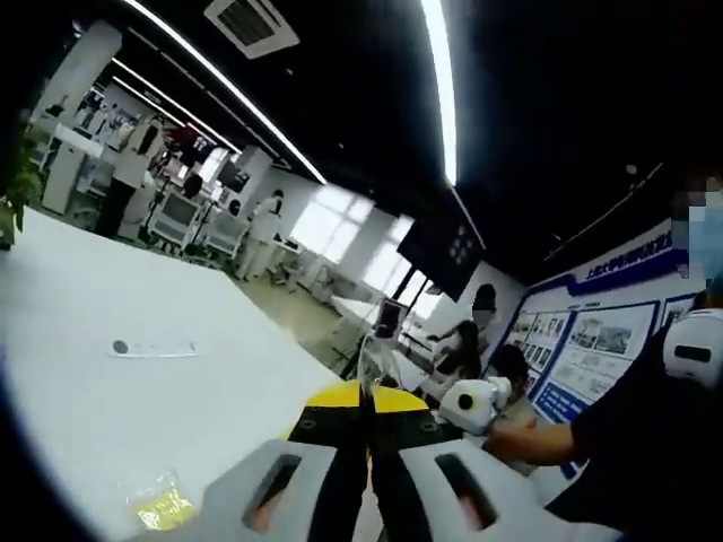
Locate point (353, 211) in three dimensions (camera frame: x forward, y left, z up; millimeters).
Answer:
(5530, 307, 1411)

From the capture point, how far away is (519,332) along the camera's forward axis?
10.435 ft

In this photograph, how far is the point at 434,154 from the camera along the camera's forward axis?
9.209 ft

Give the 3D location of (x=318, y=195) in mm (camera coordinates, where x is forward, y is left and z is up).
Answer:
(5854, 1233, 1941)

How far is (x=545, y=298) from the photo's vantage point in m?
2.798

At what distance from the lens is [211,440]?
0.274 m

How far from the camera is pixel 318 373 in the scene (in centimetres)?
77.0

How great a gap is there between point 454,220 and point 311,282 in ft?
15.207

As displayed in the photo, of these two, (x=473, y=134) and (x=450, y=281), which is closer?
(x=450, y=281)

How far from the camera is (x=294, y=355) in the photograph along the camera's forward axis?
800 mm

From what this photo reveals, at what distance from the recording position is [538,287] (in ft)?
10.969

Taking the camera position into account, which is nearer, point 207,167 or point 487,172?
point 487,172

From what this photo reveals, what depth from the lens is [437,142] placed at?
255.1 cm

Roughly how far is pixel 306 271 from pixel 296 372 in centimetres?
429.7

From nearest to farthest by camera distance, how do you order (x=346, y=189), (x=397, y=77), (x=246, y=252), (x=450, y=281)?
1. (x=450, y=281)
2. (x=397, y=77)
3. (x=246, y=252)
4. (x=346, y=189)

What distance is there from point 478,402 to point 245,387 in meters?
0.511

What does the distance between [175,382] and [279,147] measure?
20.729ft
